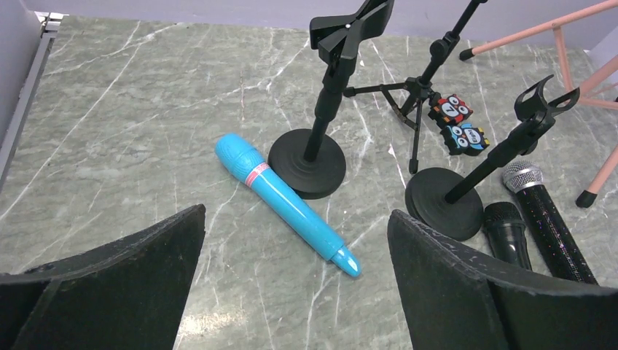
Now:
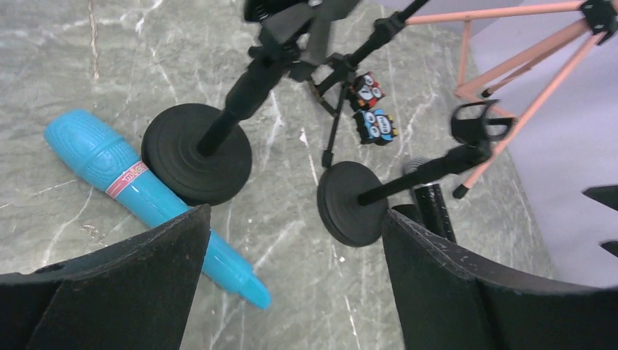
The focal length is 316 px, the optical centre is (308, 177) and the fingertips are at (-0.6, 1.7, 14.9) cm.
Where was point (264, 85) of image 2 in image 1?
[334, 90]
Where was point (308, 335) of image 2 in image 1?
[399, 312]
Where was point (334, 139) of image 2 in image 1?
[419, 150]
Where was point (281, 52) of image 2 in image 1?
[335, 60]
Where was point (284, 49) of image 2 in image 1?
[334, 56]
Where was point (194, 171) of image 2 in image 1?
[302, 172]
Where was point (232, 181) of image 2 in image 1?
[330, 180]
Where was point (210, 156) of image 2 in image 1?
[312, 162]
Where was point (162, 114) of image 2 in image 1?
[280, 137]
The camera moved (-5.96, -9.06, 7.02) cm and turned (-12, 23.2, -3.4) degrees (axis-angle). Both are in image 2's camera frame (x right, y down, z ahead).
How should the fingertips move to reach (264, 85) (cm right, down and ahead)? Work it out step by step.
Same point in image 1: (334, 90)
Lens distortion: small
With the camera's turn undone = (334, 90) rotated by (12, -23.2, 3.4) degrees = (207, 4)
Parallax in y = 4 − 85 = -81 px
Pixels from centre = 4 − 177 = -173 px
Depth = (focal length × move down − pixels from centre × move ahead) / parallax = (316 × (-9.06) − (-173) × 7.02) / (-81) = (-2862.96 − (-1214.46)) / (-81) = -1648.5 / (-81) = 20.4 cm
Right of the camera = (x − centre x) × depth / focal length = (264 − 308) × 20.4 / 316 = -2.8 cm
Down from the camera = (y − centre y) × depth / focal length = (85 − 177) × 20.4 / 316 = -5.9 cm
From the fingertips = (right, down, depth) − fingertips = (-2.8, -5.9, 20.4) − (-0.6, 1.7, 14.9) = (-2.2, -7.6, 5.5) cm
Between the fingers? no
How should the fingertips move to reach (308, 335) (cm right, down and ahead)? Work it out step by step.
Same point in image 1: (399, 312)
Lens distortion: small
With the camera's turn undone = (399, 312) rotated by (12, -23.2, 3.4) degrees = (261, 237)
Parallax in y = 237 − 335 = -98 px
Pixels from centre = 237 − 177 = 60 px
Depth = (focal length × move down − pixels from centre × move ahead) / parallax = (316 × (-9.06) − 60 × 7.02) / (-98) = (-2862.96 − 421.2) / (-98) = -3284.16 / (-98) = 33.5 cm
Right of the camera = (x − centre x) × depth / focal length = (308 − 308) × 33.5 / 316 = 0.0 cm
Down from the camera = (y − centre y) × depth / focal length = (335 − 177) × 33.5 / 316 = 16.8 cm
From the fingertips = (right, down, depth) − fingertips = (0.0, 16.8, 33.5) − (-0.6, 1.7, 14.9) = (0.6, 15.1, 18.6) cm
Between the fingers? no
